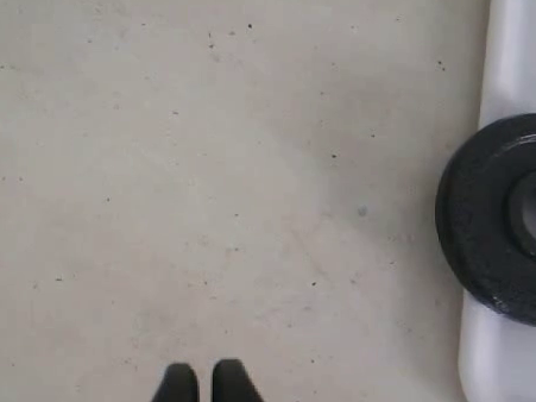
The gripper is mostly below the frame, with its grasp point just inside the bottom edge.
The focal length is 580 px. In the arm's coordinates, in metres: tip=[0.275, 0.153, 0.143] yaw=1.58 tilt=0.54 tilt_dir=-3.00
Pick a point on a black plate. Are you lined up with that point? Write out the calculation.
Black plate: at (477, 225)
Spot straight below the gripper: (222, 375)
Gap right in the picture ≈ 0.108 m
Gap up in the picture ≈ 0.065 m
Picture right, in the arm's axes = (cos(yaw), sin(yaw)) = (cos(1.58), sin(1.58)) = (-0.009, 1.000)
Picture up, in the arm's axes = (-sin(yaw), cos(yaw)) = (-1.000, -0.009)
Move = gap right × picture right + gap up × picture up = 0.108 × (-0.009, 1.000) + 0.065 × (-1.000, -0.009) = (-0.066, 0.107) m
Target = tip + move = (0.275, 0.153) + (-0.066, 0.107) = (0.209, 0.260) m
Distance to move = √((-0.066)² + 0.107²) = 0.126 m
Lined up (within 0.02 m)? 0.126 ≥ 0.02, so no
